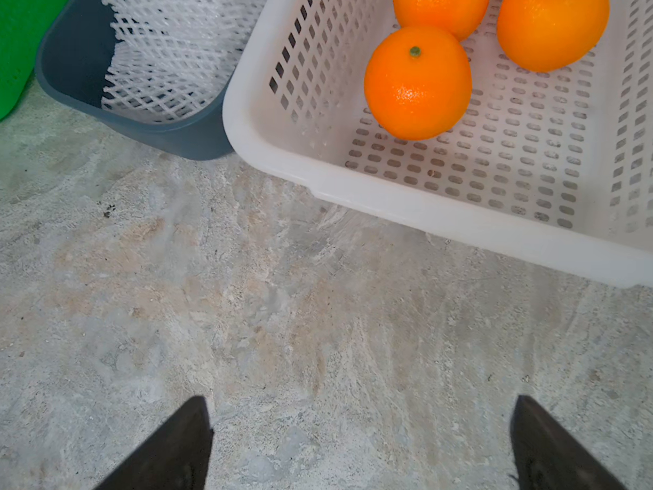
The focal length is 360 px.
- From the camera's view, does the blue-grey bin seen at (77, 46) sit left or right of the gripper?
= left
- gripper close to the bare orange seen at (554, 13): should it move right or left to back off?
= left
- Relative to the white basket seen at (624, 168), is the gripper on the right or the left in this photo?
= left
- Answer down or up: on screen, which way is the white basket seen at (624, 168) from the bare orange seen at (554, 13)?
= down
- To get to the blue-grey bin seen at (77, 46), does the white basket seen at (624, 168) need to travel up or down in the frame?
= up
